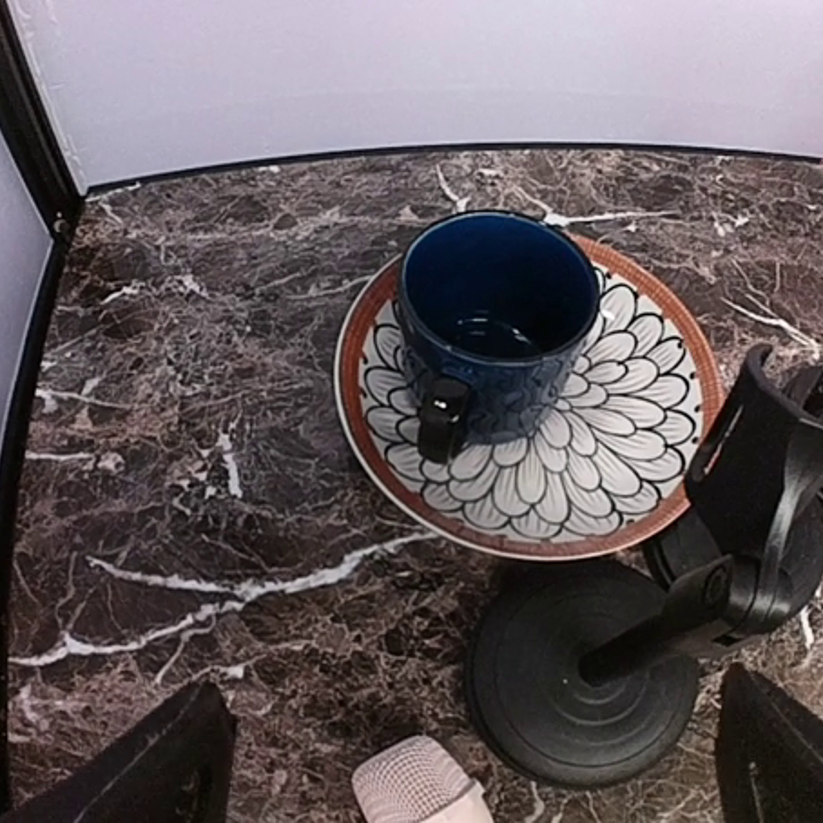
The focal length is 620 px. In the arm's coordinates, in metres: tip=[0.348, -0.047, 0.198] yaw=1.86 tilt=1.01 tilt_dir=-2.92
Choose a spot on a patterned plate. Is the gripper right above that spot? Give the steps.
Patterned plate: pixel (586, 488)
Going straight down, the gripper lands at: (431, 741)
Offset right in the image ~ 0.079 m
Offset up in the image ~ 0.125 m
Image right, in the arm's axes = (cos(yaw), sin(yaw)) = (cos(1.86), sin(1.86)) = (-0.285, 0.958)
Image up, in the arm's axes = (-sin(yaw), cos(yaw)) = (-0.958, -0.285)
Move = offset right * image right + offset up * image up = 0.079 * (-0.285, 0.958) + 0.125 * (-0.958, -0.285) = (-0.142, 0.040) m
Goal = tip + move = (0.348, -0.047) + (-0.142, 0.040) = (0.206, -0.007) m
Distance to move = sqrt((-0.142)**2 + 0.040**2) = 0.148 m
Lined up (within 0.02 m)? 0.148 >= 0.02, so no
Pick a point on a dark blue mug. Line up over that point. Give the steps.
Dark blue mug: pixel (497, 307)
Going straight down, the gripper lands at: (431, 741)
Offset right in the image ~ 0.032 m
Offset up in the image ~ 0.217 m
Image right, in the arm's axes = (cos(yaw), sin(yaw)) = (cos(1.86), sin(1.86)) = (-0.285, 0.958)
Image up, in the arm's axes = (-sin(yaw), cos(yaw)) = (-0.958, -0.285)
Move = offset right * image right + offset up * image up = 0.032 * (-0.285, 0.958) + 0.217 * (-0.958, -0.285) = (-0.217, -0.031) m
Goal = tip + move = (0.348, -0.047) + (-0.217, -0.031) = (0.131, -0.078) m
Distance to move = sqrt((-0.217)**2 + (-0.031)**2) = 0.219 m
Lined up already (within 0.02 m)? 0.219 >= 0.02, so no
